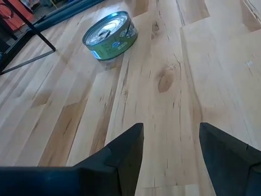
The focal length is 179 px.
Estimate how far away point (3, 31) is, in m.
3.348
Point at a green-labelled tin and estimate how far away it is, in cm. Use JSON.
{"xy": [110, 35], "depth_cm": 25.4}
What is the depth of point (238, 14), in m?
0.218
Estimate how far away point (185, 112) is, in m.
0.160
